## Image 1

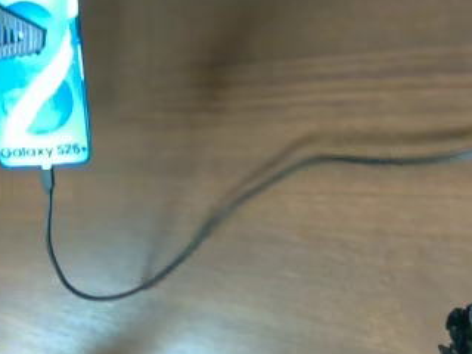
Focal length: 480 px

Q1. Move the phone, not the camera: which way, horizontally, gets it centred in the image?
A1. right

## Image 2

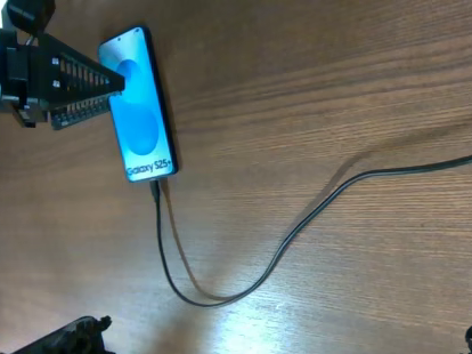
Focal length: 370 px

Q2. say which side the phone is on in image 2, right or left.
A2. left

